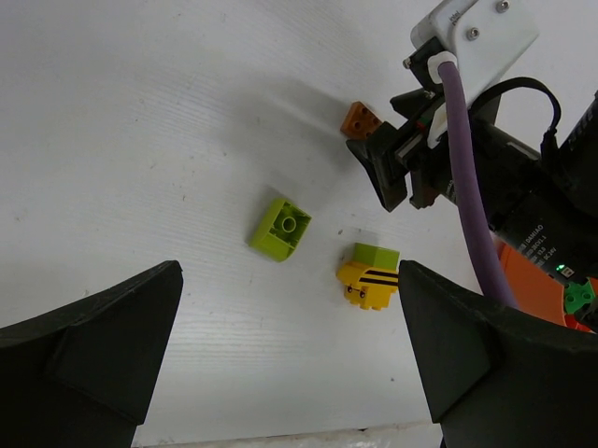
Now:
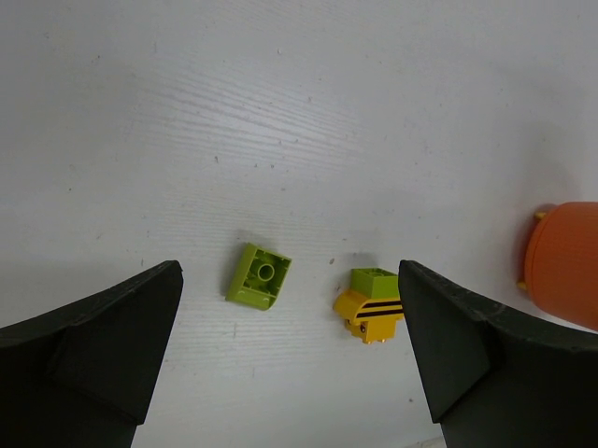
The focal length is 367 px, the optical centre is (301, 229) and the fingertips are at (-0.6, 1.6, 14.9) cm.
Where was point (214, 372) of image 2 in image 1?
[228, 315]
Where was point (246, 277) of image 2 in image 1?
[272, 225]
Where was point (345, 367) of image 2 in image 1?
[340, 333]
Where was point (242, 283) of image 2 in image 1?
[268, 229]
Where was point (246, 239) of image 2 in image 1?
[273, 195]
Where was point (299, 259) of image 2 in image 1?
[315, 221]
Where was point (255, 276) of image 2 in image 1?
[279, 226]
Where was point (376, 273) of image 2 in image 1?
[377, 247]
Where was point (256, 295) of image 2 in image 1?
[278, 243]
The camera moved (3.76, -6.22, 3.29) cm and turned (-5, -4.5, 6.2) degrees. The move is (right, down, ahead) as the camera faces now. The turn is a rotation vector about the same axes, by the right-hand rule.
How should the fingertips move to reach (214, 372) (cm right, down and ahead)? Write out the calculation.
Match in image 1: (228, 315)
Lens distortion: small
With the camera's turn undone = (228, 315) rotated by (5, 4.5, -6.2) degrees = (266, 287)
Shift in y = 287 - 372 = -85 px
Pixels from centre = 287 - 229 = 58 px
Depth = (focal length * move down - pixels from centre * move ahead) / shift = (367 * (-6.22) - 58 * 3.29) / (-85) = (-2282.74 - 190.82) / (-85) = -2473.56 / (-85) = 29.1 cm
Right of the camera: about -7.0 cm
Down from the camera: about 11.5 cm
From the fingertips = (right, down, depth) - fingertips = (-7.0, 11.5, 29.1) - (-0.6, 1.6, 14.9) = (-6.4, 9.9, 14.2) cm
If I closed now, would that point be between the fingertips? no
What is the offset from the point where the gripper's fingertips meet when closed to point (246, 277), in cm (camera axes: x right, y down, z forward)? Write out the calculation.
Match in image 1: (272, 225)
Lens distortion: small
With the camera's turn undone = (272, 225) rotated by (5, 4.5, -6.2) degrees = (299, 195)
Shift in y = 195 - 277 = -82 px
Pixels from centre = 195 - 229 = -34 px
Depth = (focal length * move down - pixels from centre * move ahead) / shift = (367 * (-6.22) - (-34) * 3.29) / (-82) = (-2282.74 - (-111.86)) / (-82) = -2170.88 / (-82) = 26.5 cm
Right of the camera = (x - centre x) * depth / focal length = (246 - 301) * 26.5 / 367 = -4.0 cm
Down from the camera = (y - centre y) * depth / focal length = (277 - 229) * 26.5 / 367 = 3.5 cm
From the fingertips = (right, down, depth) - fingertips = (-4.0, 3.5, 26.5) - (-0.6, 1.6, 14.9) = (-3.4, 1.9, 11.6) cm
If I closed now, would that point be between the fingertips? no
